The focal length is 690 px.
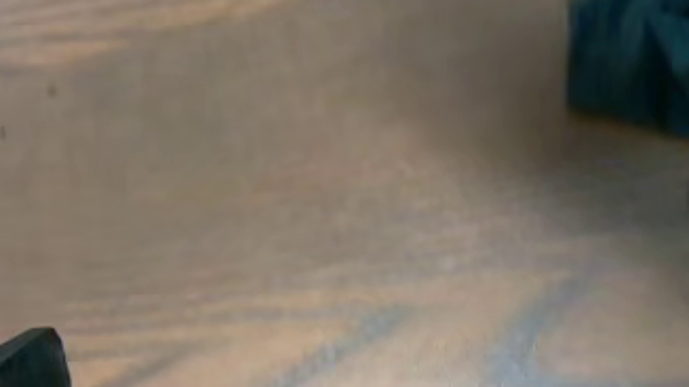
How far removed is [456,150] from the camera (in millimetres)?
327

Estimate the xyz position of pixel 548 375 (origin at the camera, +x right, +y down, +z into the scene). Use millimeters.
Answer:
(87, 77, 291)

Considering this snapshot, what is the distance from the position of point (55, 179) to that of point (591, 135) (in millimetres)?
288

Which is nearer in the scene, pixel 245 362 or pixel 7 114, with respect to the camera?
pixel 245 362

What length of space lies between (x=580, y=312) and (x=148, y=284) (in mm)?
211

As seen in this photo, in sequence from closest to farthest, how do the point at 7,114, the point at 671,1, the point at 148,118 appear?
the point at 671,1 → the point at 148,118 → the point at 7,114

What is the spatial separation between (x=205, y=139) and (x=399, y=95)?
0.352 feet

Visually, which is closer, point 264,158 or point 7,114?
point 264,158

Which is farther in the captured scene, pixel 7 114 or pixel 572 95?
pixel 7 114

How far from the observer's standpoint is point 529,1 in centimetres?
33.3

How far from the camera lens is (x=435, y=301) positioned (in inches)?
12.33

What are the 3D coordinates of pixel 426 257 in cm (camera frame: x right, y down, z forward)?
(3.9, 2.9, 31.9)

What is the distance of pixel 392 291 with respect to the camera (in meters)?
0.32

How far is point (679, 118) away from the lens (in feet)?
0.96

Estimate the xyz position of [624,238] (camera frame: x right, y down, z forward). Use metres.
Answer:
(0.123, 0.020, 0.294)

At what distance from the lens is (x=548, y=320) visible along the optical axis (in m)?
0.30

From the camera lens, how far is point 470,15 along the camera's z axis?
1.121ft

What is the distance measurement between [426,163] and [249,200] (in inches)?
3.64

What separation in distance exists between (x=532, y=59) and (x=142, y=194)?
0.706 feet

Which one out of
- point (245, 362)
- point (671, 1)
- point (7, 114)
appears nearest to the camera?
point (671, 1)

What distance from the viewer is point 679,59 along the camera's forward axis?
0.946ft

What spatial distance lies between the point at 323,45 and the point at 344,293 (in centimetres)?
13.2

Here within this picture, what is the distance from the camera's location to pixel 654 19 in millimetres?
296
